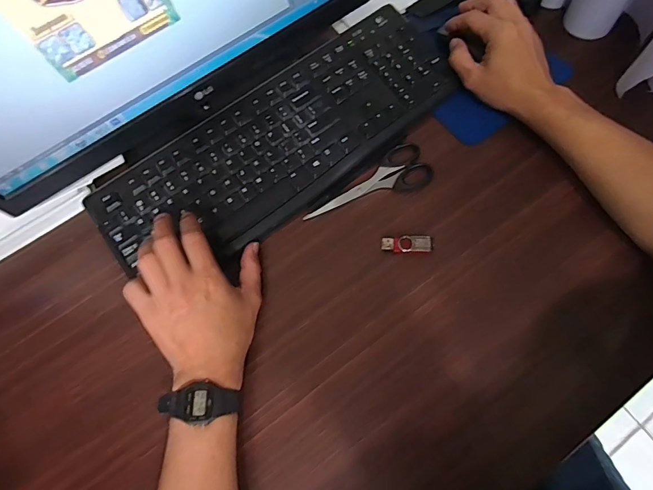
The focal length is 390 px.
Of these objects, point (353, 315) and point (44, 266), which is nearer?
point (353, 315)

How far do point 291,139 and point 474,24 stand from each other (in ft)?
0.797

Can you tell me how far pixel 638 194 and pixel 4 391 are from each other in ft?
2.164

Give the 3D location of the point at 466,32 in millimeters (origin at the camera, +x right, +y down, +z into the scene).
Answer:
(163, -248, 441)

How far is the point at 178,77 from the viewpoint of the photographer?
0.404 m

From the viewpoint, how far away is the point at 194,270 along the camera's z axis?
0.361 metres

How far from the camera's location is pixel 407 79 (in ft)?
1.511

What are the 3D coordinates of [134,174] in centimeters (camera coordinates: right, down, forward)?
(-21.4, -7.9, 45.0)

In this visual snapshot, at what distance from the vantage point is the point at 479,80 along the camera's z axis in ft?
1.403

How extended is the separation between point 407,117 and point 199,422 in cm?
37.8

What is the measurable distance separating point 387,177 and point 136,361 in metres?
0.332

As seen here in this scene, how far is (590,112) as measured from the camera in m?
0.388

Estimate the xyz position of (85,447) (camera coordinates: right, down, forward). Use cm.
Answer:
(-22.8, 19.2, 38.4)

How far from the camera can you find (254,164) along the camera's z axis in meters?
0.445

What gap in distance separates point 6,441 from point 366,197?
43.2 cm

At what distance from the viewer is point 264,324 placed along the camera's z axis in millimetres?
408

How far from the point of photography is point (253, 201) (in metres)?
0.436

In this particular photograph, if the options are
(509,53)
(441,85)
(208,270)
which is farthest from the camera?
(441,85)

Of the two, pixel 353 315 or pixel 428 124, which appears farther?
pixel 428 124

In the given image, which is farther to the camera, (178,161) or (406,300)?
(178,161)

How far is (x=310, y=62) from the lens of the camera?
1.552 feet

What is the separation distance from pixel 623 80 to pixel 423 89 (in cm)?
23.8

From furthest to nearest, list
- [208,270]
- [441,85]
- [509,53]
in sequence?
1. [441,85]
2. [509,53]
3. [208,270]
